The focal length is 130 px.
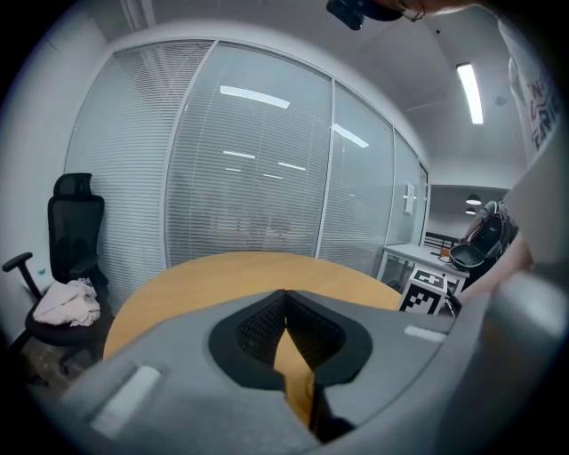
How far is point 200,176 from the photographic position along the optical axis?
70.0 centimetres

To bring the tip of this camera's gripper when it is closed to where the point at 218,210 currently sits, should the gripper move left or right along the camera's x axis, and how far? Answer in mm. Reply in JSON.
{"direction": "left", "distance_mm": 416}

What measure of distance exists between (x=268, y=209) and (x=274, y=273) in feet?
1.48

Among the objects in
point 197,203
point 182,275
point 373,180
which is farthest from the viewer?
point 373,180

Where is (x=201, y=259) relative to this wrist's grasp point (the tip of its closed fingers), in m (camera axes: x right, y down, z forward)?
(-0.425, 0.119, 0.488)

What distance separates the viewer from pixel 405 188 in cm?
158.4

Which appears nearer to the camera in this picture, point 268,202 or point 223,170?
point 223,170

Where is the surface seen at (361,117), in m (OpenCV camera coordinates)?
(0.805, -1.137, 1.067)

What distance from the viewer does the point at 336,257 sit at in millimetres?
1189

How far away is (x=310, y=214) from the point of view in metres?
1.01

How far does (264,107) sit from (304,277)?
110.0 centimetres

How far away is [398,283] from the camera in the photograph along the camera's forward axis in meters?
1.85

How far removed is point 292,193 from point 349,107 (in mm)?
1125

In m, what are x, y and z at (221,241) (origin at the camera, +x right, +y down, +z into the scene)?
(-0.403, 0.100, 0.810)

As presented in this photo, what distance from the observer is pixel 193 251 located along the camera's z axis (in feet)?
2.46

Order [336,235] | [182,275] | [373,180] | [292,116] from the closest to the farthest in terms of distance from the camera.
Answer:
[182,275] < [292,116] < [336,235] < [373,180]

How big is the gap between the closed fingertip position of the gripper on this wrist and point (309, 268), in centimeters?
61.1

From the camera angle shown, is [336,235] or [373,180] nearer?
[336,235]

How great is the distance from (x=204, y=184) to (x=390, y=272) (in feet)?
8.37

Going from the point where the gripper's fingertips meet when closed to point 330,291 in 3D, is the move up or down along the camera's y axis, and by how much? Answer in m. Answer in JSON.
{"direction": "down", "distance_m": 0.202}

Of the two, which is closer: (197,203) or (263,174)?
(197,203)

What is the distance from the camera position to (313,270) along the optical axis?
66.0 cm

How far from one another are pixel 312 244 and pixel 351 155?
88.7cm

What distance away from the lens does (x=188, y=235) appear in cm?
72.8

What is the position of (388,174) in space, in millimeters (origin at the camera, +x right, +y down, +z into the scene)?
(1282, -630, 1348)

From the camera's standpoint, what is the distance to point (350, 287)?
50.8 cm

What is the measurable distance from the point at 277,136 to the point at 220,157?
409 mm
